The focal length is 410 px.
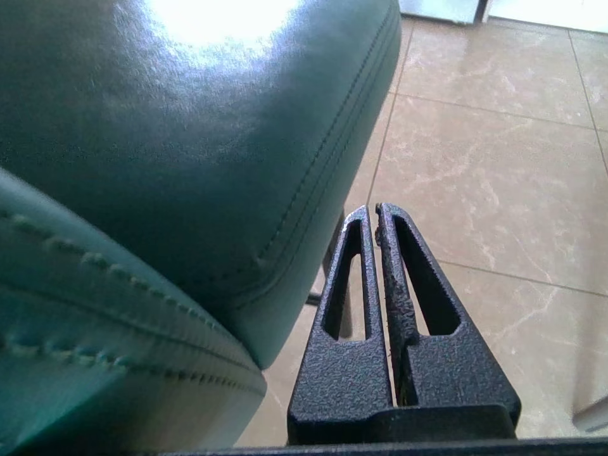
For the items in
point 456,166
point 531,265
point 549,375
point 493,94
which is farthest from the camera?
point 493,94

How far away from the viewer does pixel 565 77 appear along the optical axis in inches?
50.81

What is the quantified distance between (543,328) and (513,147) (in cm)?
54.3

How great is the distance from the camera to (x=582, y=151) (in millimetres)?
1060

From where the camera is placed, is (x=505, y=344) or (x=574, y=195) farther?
(x=574, y=195)

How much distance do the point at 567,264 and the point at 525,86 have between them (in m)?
0.707

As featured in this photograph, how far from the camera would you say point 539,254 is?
2.767ft

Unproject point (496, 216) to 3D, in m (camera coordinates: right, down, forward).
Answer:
(0.451, -0.026, 0.913)

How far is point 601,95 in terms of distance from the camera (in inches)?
48.34

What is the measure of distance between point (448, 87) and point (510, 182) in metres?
0.424

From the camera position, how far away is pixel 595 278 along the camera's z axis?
80.1 centimetres

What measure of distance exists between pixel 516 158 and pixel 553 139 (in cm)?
16.1

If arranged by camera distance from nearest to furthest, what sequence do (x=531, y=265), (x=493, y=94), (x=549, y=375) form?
(x=549, y=375) → (x=531, y=265) → (x=493, y=94)

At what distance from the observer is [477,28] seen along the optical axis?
150.1cm

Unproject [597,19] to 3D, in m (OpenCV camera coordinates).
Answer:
(1.111, -0.790, 1.433)

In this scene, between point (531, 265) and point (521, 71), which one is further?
point (521, 71)

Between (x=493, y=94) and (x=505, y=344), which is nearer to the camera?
(x=505, y=344)

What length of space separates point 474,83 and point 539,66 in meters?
0.292

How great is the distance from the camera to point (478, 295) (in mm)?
784

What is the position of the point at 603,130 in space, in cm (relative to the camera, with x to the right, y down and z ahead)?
(88.2, -28.8, 111.6)

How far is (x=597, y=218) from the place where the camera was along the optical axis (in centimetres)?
90.7

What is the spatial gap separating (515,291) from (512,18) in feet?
4.156

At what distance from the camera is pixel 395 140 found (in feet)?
3.549
